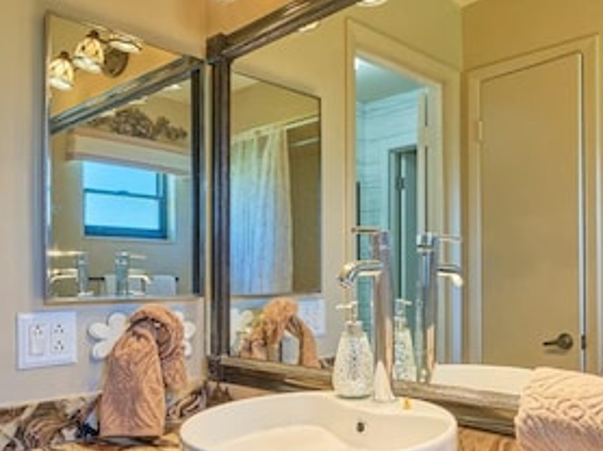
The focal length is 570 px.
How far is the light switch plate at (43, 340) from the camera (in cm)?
131.5
